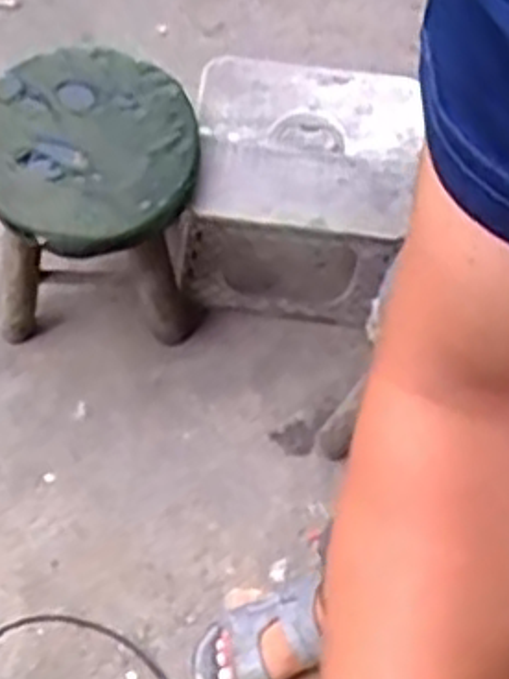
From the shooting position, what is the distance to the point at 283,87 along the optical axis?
1370mm

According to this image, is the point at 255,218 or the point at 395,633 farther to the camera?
the point at 255,218

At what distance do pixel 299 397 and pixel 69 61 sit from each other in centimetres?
51.4

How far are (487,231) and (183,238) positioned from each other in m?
1.074

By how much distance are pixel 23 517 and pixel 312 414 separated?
1.336 ft

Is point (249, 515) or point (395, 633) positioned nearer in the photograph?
point (395, 633)

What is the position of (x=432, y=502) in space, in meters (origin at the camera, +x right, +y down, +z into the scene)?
(0.062, 0.057, 0.363)

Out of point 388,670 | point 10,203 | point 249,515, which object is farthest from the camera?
point 249,515

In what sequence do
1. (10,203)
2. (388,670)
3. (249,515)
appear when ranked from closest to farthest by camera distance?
(388,670) → (10,203) → (249,515)

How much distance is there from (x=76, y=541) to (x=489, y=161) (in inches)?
43.04

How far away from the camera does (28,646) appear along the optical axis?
1.232 m

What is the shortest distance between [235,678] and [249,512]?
9.31 inches

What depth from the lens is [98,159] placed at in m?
1.263

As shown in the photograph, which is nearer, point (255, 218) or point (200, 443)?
point (255, 218)

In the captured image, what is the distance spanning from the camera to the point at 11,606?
1248 millimetres

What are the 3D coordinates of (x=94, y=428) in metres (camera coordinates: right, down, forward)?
(-0.215, 0.120, 1.401)

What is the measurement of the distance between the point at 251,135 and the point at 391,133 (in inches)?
6.66

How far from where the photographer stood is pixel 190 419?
4.655 feet

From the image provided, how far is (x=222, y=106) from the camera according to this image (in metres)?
1.347

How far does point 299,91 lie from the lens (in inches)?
53.86

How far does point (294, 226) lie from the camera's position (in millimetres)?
1271

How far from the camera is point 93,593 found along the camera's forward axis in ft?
4.190

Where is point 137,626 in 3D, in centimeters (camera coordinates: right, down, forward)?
(-14.4, 35.3, 126.1)
